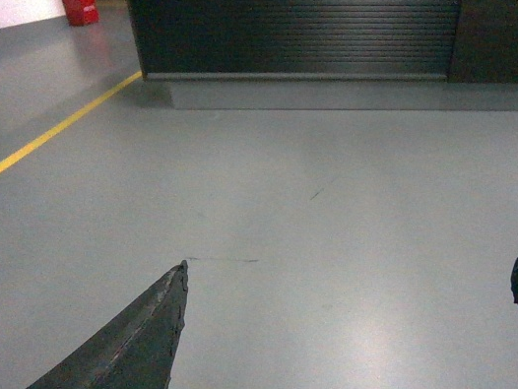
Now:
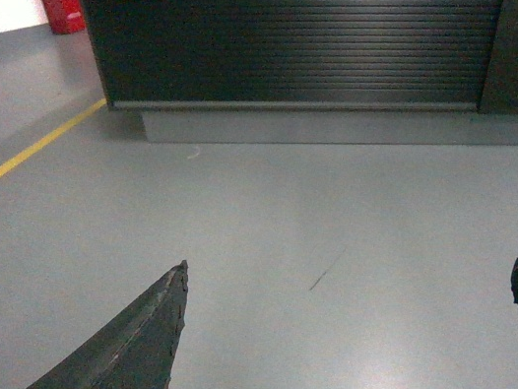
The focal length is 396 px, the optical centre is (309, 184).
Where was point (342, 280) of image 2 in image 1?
[339, 222]
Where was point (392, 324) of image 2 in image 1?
[379, 252]
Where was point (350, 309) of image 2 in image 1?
[345, 242]
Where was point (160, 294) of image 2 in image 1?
on the gripper
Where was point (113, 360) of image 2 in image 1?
on the gripper
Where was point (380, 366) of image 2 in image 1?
[369, 280]
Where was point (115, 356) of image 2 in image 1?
on the gripper
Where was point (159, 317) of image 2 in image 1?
on the gripper
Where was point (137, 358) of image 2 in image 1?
on the gripper
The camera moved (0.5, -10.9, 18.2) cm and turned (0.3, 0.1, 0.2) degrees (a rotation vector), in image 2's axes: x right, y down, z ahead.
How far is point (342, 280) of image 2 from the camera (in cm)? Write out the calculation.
Match in image 1: (339, 222)
Lens distortion: small
Corrected for the turn = (339, 222) rotated by (-0.3, -0.1, -0.2) degrees = (338, 224)
Disparity in y = 224 - 280 = -56 px
Pixels from centre = 224 - 184 = 40 px
Depth = (focal length × move down - pixels from centre × move ahead) / disparity = (396 × (-10.9) - 40 × 18.2) / (-56) = (-4316.4 - 728) / (-56) = -5044.4 / (-56) = 90.1 cm
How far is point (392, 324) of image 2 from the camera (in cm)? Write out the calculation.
Match in image 1: (379, 252)
Lens distortion: small
Corrected for the turn = (379, 252) rotated by (-0.3, -0.1, -0.2) degrees = (379, 254)
Disparity in y = 254 - 324 = -70 px
Pixels from centre = 254 - 184 = 70 px
Depth = (focal length × move down - pixels from centre × move ahead) / disparity = (396 × (-10.9) - 70 × 18.2) / (-70) = (-4316.4 - 1274) / (-70) = -5590.4 / (-70) = 79.9 cm
